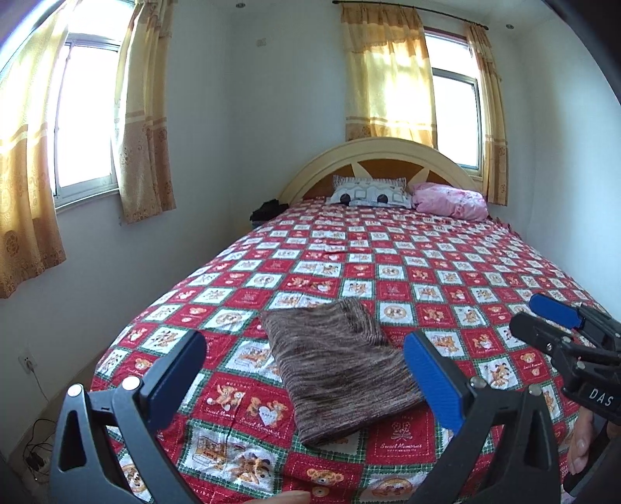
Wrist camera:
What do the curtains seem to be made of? Fabric
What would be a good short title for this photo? Gripper over a bed in a bright bedroom
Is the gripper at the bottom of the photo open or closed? Open
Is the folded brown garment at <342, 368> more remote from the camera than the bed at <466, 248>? Nope
